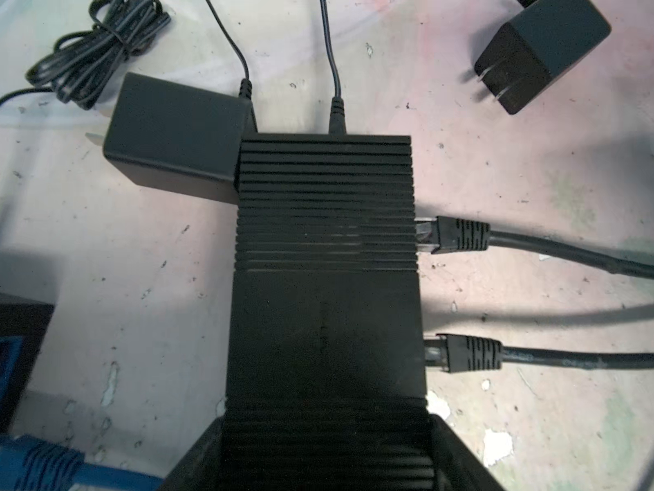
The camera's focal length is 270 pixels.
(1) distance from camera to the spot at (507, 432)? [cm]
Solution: About 12.1 cm
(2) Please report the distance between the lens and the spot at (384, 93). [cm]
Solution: About 15.4 cm
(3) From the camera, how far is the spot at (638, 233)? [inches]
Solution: About 6.0 in
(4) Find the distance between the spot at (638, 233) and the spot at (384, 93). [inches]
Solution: About 6.1 in
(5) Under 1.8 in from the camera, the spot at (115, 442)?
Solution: No
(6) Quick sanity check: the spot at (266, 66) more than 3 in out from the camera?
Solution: Yes
